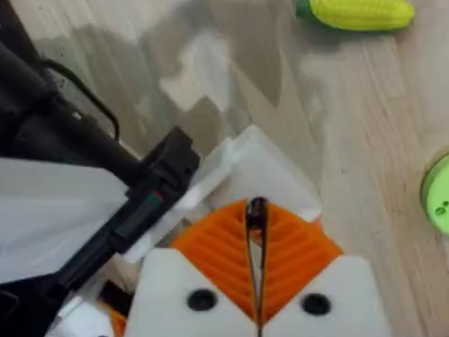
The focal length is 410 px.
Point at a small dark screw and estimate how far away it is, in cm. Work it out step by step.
Position in the image: (315, 303)
Opposite edges: (301, 304), (329, 304)
Span in pixels = 329 − 301 = 28 px
Physical span ≈ 1.0 cm
Depth = focal length × physical span / span in pixels = 410 × 1.0 / 28 = 14.6 cm
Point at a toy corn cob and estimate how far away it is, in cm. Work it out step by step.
Position in the image: (370, 19)
Opposite edges: (297, 13), (413, 13)
Span in pixels = 413 − 297 = 116 px
Physical span ≈ 9.1 cm
Depth = focal length × physical span / span in pixels = 410 × 9.1 / 116 = 32.2 cm
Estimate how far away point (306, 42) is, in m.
0.35
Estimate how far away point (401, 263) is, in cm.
43.0
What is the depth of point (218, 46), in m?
0.35
